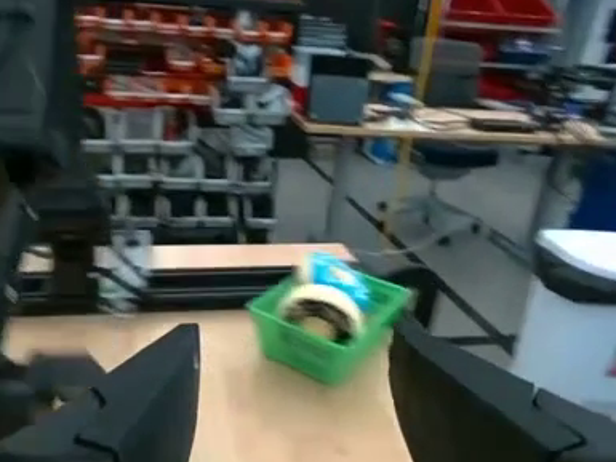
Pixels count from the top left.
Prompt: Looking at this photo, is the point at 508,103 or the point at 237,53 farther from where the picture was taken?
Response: It would be the point at 508,103.

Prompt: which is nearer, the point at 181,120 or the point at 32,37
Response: The point at 32,37 is the nearer one.

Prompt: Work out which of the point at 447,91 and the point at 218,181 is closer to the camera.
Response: I'd say the point at 218,181.

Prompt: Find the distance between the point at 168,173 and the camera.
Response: 2.12 m.

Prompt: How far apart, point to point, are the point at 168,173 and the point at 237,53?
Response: I'd say 0.55 m.

